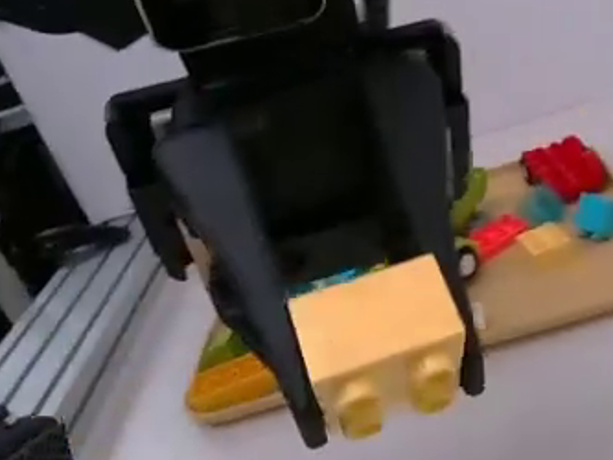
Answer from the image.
Is the Euclidean distance from the gripper fingertips to the block located at (380, 335) at most 7 cm?
[A] Yes
[B] No
[A]
To sit in the horizontal centre of the image, should the rounded yellow brick located at (433, 374) move right or left?
[A] right
[B] left
[B]
Is a 8 cm forward movement of the gripper going to overshoot the rounded yellow brick located at (433, 374) with the fingertips?
[A] Yes
[B] No
[A]
